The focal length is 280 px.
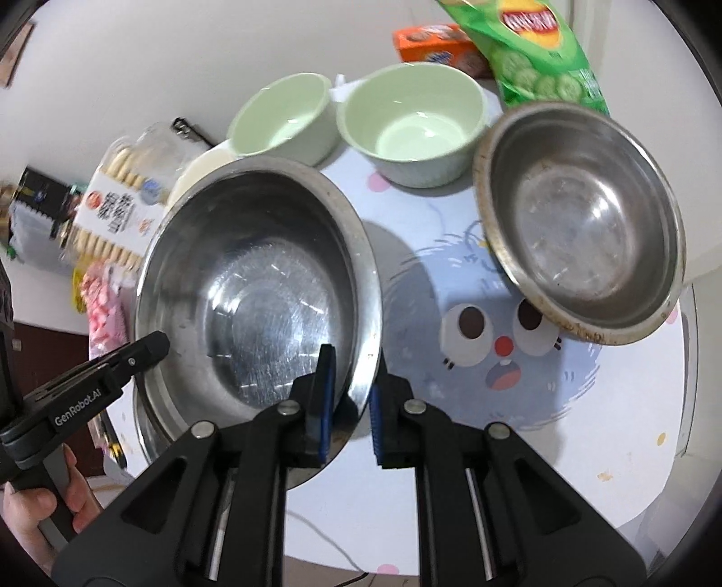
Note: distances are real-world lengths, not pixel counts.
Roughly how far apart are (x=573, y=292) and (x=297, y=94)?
12.72 inches

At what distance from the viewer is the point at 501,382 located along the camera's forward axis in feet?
0.541

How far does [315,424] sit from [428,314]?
14.1cm

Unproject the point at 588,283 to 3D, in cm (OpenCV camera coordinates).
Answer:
(18.1, -0.1, 15.2)

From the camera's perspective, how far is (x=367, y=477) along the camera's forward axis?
0.181 metres

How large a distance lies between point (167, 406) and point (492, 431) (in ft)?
0.614

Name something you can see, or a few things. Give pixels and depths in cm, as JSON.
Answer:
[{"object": "bench", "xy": [406, 280], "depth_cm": 20.7}]

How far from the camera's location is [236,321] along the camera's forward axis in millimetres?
184

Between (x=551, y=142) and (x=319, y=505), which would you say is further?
(x=319, y=505)

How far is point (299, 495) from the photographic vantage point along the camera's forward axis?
0.640 feet

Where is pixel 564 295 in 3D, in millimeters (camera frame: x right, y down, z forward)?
(157, 8, 158)

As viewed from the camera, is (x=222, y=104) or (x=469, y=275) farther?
(x=222, y=104)

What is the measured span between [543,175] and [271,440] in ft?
0.825

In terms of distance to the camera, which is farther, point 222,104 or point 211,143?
point 211,143

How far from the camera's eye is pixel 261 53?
1.981 feet

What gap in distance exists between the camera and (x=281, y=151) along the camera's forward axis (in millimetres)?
216

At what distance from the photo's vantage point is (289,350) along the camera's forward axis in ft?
0.548

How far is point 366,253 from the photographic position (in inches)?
4.06
